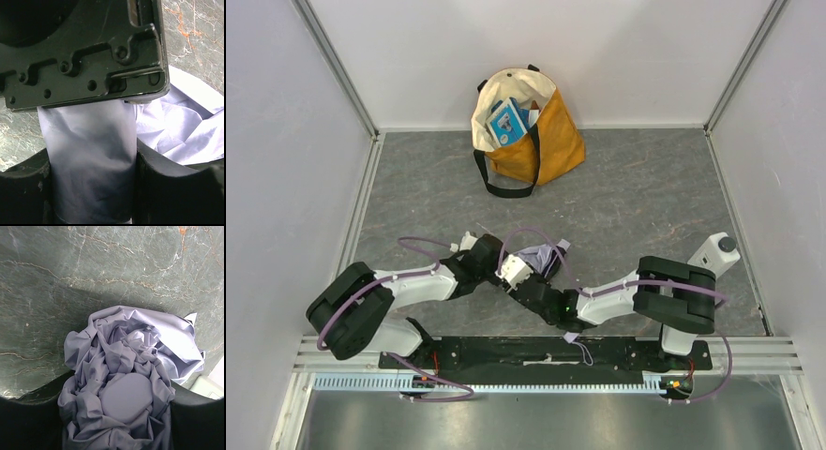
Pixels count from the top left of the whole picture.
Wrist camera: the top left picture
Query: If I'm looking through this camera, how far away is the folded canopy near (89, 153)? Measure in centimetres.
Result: 8.3 cm
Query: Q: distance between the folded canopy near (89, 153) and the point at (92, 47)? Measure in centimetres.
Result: 4.7 cm
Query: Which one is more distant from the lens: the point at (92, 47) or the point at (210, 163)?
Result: The point at (210, 163)
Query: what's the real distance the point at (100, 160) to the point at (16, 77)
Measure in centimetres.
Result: 5.2 cm
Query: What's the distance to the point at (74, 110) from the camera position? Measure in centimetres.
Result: 7.9 cm
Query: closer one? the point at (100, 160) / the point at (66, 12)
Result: The point at (66, 12)
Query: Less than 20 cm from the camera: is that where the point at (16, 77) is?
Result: Yes
